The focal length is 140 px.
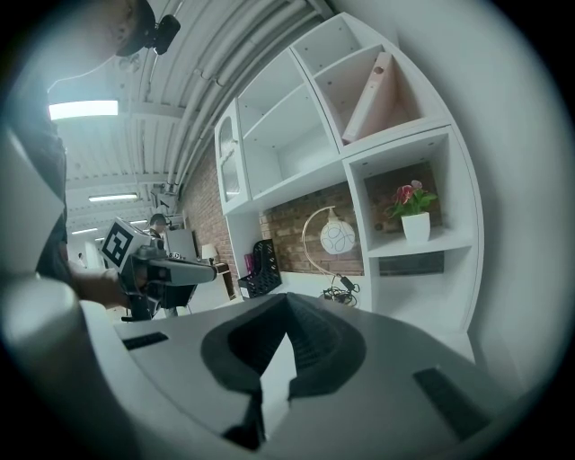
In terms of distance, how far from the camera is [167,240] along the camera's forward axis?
1.984 meters

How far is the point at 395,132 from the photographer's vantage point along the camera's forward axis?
219mm

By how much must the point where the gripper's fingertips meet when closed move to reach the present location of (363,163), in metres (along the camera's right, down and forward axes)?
(0.209, -0.227, 0.205)

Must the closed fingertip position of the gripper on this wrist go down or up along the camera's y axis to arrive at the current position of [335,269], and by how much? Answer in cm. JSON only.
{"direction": "down", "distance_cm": 17.0}

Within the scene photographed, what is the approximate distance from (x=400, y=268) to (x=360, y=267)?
7.34 inches

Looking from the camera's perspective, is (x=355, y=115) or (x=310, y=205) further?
(x=310, y=205)

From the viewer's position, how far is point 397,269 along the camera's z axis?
0.459m

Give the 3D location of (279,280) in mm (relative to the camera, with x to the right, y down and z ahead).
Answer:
(-46, 334, 836)

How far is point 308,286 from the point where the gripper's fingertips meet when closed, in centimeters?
67.1

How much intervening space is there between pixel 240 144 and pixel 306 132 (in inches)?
13.29

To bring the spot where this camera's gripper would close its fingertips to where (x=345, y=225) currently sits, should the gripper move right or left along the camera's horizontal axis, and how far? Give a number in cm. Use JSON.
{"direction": "right", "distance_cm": 21.8}

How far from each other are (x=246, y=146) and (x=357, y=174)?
1.706 ft

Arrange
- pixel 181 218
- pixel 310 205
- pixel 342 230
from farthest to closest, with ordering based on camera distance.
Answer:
1. pixel 181 218
2. pixel 310 205
3. pixel 342 230

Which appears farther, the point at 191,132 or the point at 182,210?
the point at 182,210

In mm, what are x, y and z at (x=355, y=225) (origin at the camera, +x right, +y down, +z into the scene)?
(322, -13, 601)

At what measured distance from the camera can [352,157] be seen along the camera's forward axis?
0.976ft

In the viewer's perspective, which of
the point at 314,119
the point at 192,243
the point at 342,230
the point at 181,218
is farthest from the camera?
the point at 181,218

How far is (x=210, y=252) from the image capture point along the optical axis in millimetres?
1621

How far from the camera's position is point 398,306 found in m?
0.344

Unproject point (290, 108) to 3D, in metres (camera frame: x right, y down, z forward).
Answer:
(0.014, -0.479, 0.434)

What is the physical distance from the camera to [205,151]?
167.2cm

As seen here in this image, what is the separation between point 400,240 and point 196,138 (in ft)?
7.197

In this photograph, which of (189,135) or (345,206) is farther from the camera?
(189,135)

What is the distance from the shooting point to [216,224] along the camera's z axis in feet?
5.249

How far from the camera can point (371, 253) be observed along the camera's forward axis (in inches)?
11.93

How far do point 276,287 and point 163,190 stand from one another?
3.606 metres

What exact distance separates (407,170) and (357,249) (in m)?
0.408
